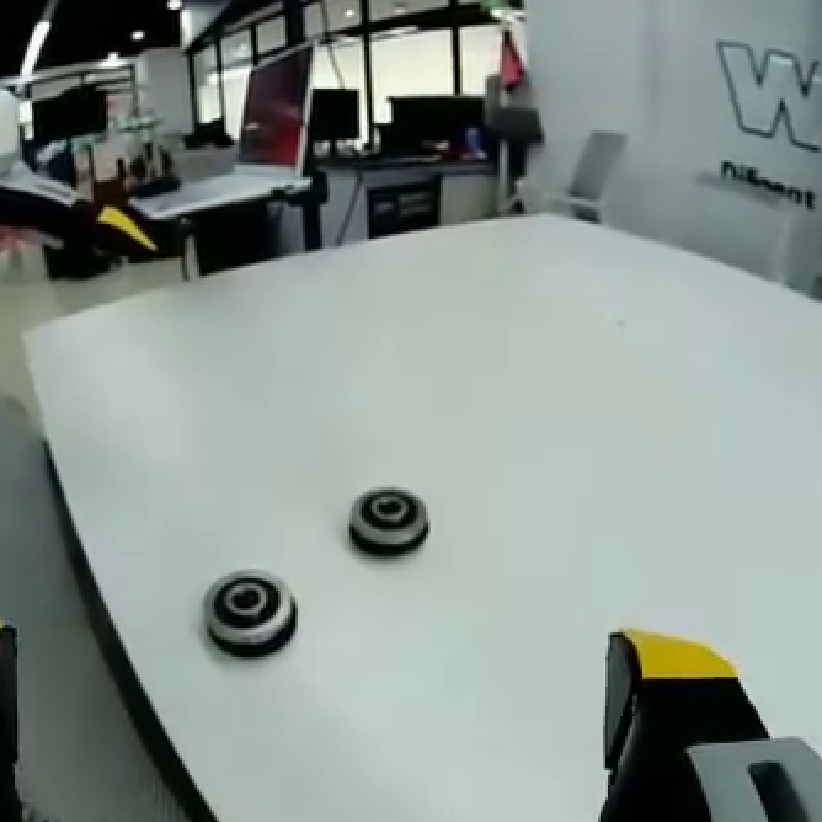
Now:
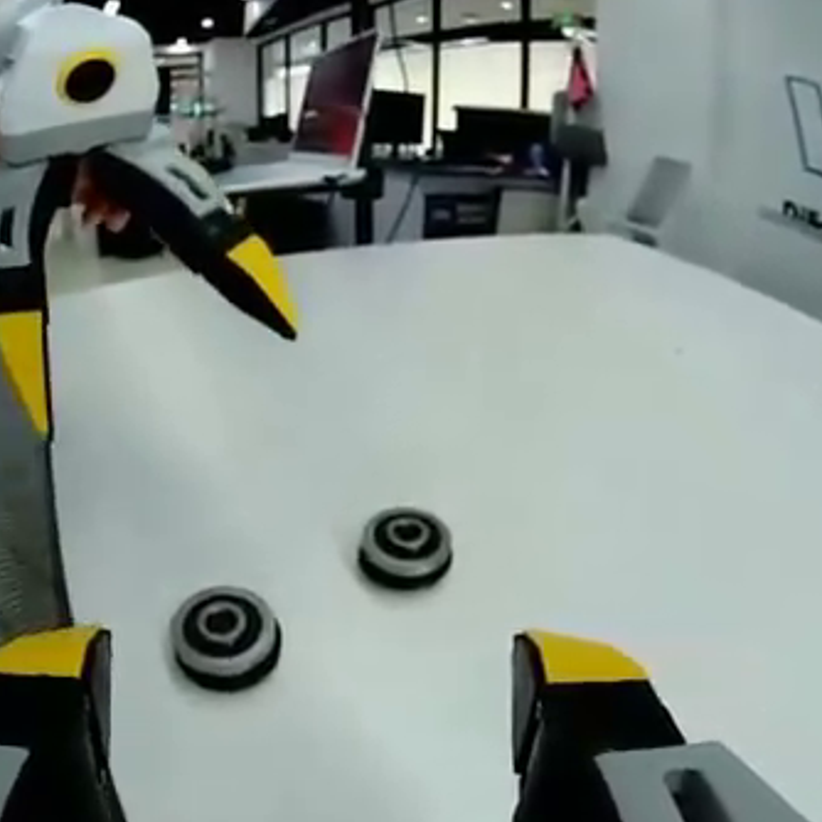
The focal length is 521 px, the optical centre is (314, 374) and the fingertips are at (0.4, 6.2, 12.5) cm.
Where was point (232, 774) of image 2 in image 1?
[271, 725]
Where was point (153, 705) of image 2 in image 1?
[194, 673]
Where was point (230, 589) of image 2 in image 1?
[250, 572]
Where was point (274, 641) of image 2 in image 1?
[291, 612]
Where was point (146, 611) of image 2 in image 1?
[177, 596]
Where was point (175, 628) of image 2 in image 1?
[207, 607]
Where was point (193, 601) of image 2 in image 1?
[220, 584]
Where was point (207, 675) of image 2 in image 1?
[237, 645]
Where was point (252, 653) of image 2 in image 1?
[273, 623]
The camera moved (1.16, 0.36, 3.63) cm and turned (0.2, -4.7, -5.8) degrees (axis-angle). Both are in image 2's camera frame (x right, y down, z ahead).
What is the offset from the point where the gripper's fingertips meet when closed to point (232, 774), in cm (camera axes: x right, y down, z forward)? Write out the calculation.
In image 1: (271, 725)
Lens distortion: too large to triangulate
Estimated depth ≈ 14.2 cm
Right of the camera ≈ -2.9 cm
Down from the camera ≈ 14.0 cm
Offset = (right, down, depth) - fingertips = (-2.9, 14.0, 14.2) - (0.4, 6.2, 12.5) = (-3.3, 7.8, 1.7) cm
Between the fingers? no
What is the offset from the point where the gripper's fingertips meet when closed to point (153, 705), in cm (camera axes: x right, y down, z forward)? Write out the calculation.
In image 1: (194, 673)
Lens distortion: too large to triangulate
Estimated depth ≈ 16.6 cm
Right of the camera ≈ -6.2 cm
Down from the camera ≈ 12.8 cm
Offset = (right, down, depth) - fingertips = (-6.2, 12.8, 16.6) - (0.4, 6.2, 12.5) = (-6.6, 6.6, 4.1) cm
Between the fingers? no
